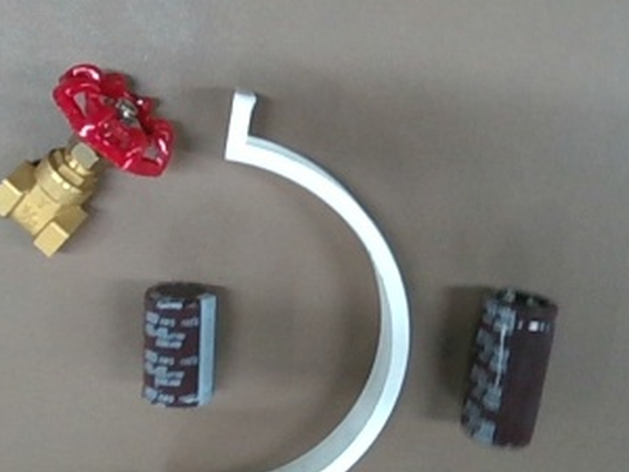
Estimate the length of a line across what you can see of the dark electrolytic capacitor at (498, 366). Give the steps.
Actual span ≈ 2.8 cm
Edges: (473, 361), (543, 375)
Apparent span = √((543 − 473)² + (375 − 361)²) = 71 px
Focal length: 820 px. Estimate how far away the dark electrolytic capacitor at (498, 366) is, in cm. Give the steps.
Depth = focal length × actual span ÷ apparent span = 820 × 2.8 ÷ 71 = 32.3 cm
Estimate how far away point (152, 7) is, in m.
0.326
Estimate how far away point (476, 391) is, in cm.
34.3
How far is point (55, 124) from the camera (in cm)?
33.6
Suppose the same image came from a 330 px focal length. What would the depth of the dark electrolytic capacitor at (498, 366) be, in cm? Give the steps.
Depth = focal length × actual span ÷ apparent span = 330 × 2.8 ÷ 71 = 13.0 cm
